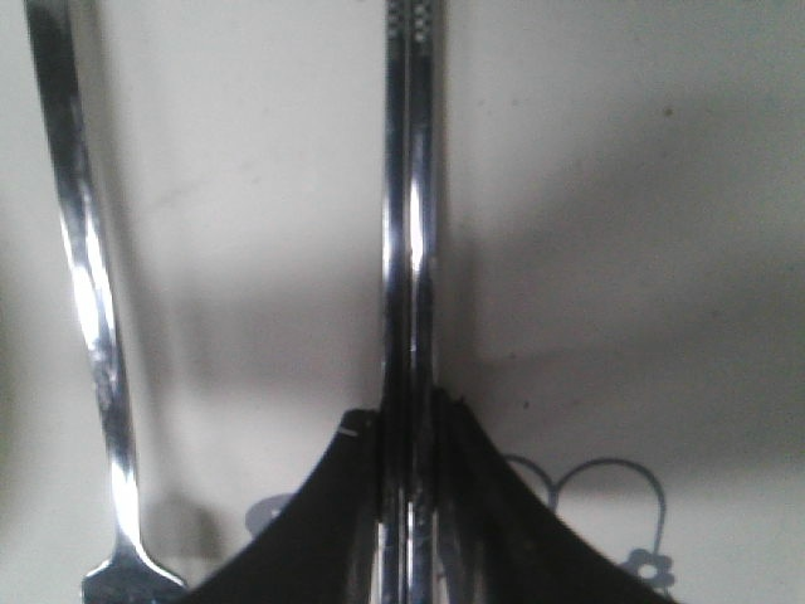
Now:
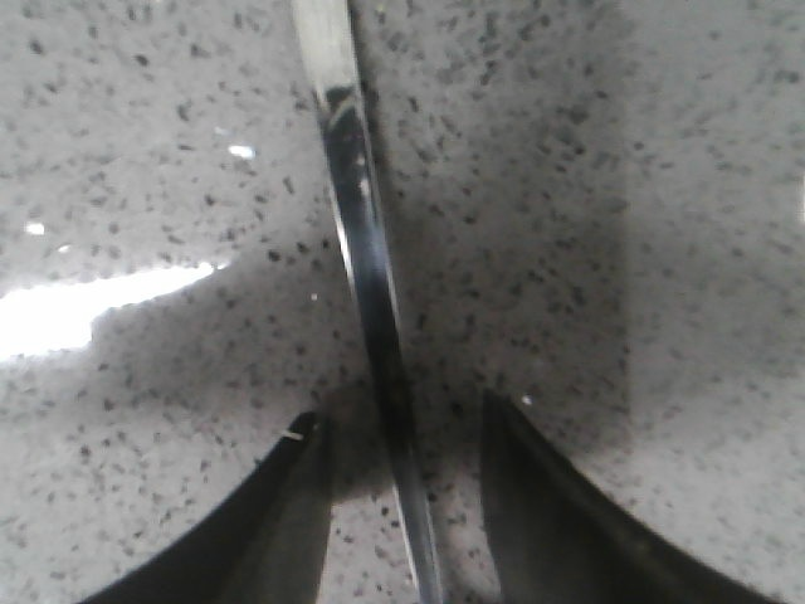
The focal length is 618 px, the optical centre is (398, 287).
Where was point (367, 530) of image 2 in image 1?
out of view
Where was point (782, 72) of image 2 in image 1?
out of view
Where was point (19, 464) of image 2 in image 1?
out of view
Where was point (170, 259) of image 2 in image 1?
out of view
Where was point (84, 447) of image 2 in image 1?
out of view
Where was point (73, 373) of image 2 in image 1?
out of view
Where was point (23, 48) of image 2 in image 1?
out of view
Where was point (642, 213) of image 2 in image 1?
out of view
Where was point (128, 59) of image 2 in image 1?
out of view
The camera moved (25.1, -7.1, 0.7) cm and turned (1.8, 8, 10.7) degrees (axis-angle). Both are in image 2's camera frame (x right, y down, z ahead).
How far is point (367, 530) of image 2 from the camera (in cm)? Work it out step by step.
Same point in image 1: out of view, so can't triangulate
Estimated depth ≈ 13.5 cm
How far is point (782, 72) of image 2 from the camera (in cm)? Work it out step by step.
Same point in image 1: out of view, so can't triangulate
Estimated depth ≈ 11.8 cm
